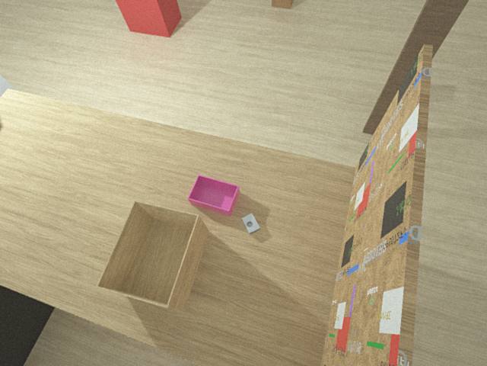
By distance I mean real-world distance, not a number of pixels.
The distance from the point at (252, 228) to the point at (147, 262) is 43.0 centimeters.
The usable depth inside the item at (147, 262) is 19.3 centimeters.
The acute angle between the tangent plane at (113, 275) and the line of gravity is 0°.
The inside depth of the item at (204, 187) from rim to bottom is 5.9 centimeters.
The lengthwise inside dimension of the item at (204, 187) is 17.1 centimeters.
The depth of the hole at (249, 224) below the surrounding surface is 1.9 centimeters.
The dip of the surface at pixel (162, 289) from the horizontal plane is 0°.
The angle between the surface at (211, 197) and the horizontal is 0°.
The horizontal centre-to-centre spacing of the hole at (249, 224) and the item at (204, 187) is 19.2 centimeters.
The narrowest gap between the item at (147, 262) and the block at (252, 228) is 13.8 centimeters.
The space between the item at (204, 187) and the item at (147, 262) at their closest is 8.4 centimeters.
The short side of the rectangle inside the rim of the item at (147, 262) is 23.6 centimeters.
